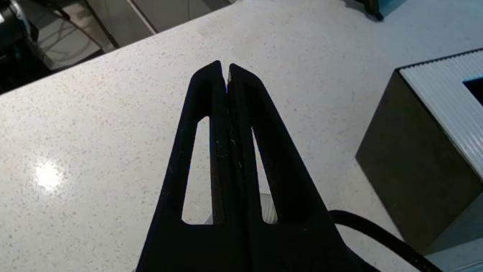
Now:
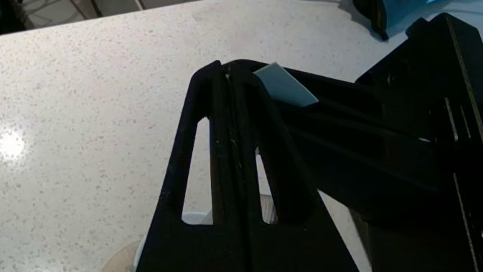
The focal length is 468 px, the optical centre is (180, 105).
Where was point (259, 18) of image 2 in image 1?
[260, 21]
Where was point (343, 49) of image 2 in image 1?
[342, 36]
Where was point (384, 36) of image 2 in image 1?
[379, 17]
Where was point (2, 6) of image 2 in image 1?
[19, 48]
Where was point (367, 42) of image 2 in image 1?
[363, 25]
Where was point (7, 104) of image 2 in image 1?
[50, 143]
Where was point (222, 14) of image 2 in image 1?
[226, 25]
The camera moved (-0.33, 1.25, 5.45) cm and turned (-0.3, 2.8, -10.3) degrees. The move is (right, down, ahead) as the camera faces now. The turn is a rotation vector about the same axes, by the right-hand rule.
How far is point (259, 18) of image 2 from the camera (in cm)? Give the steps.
Same point in image 1: (260, 21)
Lens distortion: small
Corrected for the turn = (260, 21) rotated by (0.3, -2.8, 10.3) degrees = (251, 33)
Disparity in y = 33 − 18 = 15 px
Pixels from centre = 33 − 105 = -72 px
Depth = (focal length × move down − pixels from centre × move ahead) ÷ disparity = (468 × 1.25 − (-72) × 5.45) ÷ 15 = (585 − (-392.4)) ÷ 15 = 977.4 ÷ 15 = 65.2 cm
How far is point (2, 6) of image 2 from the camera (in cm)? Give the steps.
Same point in image 1: (19, 48)
Lens distortion: small
Corrected for the turn = (19, 48) rotated by (0.3, -2.8, 10.3) degrees = (6, 14)
Disparity in y = 14 − 6 = 8 px, too small to triangulate
Depth ≈ 127.7 cm
